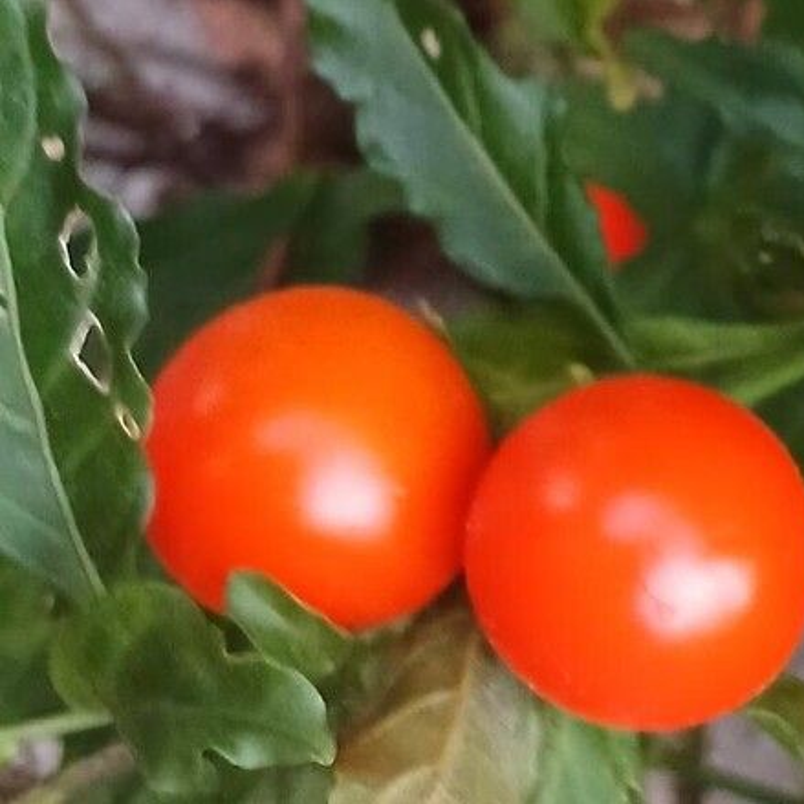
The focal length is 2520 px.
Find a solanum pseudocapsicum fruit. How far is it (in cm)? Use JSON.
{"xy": [641, 552], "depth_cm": 10.2}
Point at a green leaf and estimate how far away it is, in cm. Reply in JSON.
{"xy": [433, 88], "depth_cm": 11.5}
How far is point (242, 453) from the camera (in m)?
0.105
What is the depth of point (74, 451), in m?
0.104
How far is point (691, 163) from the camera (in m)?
0.141
